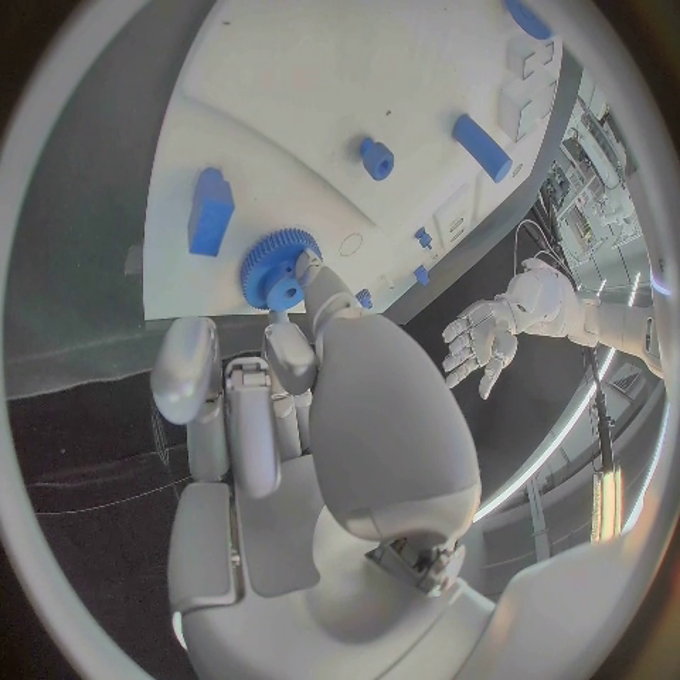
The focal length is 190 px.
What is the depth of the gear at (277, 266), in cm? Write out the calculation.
Actual size ≈ 5.5 cm
Edge pixels: (262, 309), (292, 228)
Apparent size = √((292 - 262)² + (309 - 228)²) = 86 px
Depth = focal length × actual size / apparent size = 190 × 5.5 / 86 = 12.2 cm
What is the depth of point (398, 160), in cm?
8.9
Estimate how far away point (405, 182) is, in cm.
10.7
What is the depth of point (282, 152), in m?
0.069
